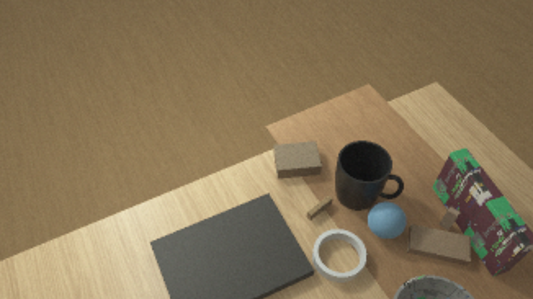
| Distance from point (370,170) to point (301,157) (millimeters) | 137 |
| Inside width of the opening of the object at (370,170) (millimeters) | 88 |
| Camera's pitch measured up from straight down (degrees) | 39 |
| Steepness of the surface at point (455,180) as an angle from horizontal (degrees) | 90 |
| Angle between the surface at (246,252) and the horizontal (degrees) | 0 |
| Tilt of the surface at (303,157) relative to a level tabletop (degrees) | 0 |
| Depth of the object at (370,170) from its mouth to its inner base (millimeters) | 102 |
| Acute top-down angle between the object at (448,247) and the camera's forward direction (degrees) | 75 |
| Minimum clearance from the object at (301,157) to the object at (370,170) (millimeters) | 35 |
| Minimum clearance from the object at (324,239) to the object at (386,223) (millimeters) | 28 |
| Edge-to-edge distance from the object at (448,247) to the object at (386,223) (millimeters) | 15 |
